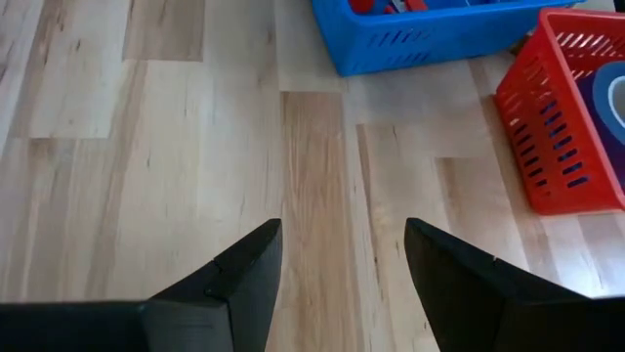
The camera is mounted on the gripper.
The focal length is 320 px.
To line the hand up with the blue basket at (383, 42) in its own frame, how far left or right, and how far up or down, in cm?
To center the blue basket at (383, 42) on the tool axis, the gripper moves 2.4 centimeters to the right and 6.4 centimeters up.

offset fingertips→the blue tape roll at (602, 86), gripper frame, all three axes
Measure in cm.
The fingertips need to go 13.5 centimeters to the right, 4.2 centimeters up and 7.2 centimeters forward.

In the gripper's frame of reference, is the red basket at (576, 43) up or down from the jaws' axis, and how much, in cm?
The up/down move of the end effector in its own frame that lines it up with the red basket at (576, 43) is 6.4 centimeters up.

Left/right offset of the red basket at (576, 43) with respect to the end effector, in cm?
Roughly 14.4 centimeters to the right.

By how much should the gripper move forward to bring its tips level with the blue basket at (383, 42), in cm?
9.0 centimeters.

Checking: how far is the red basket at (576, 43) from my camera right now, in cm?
Somewhere near 18.8 centimeters.

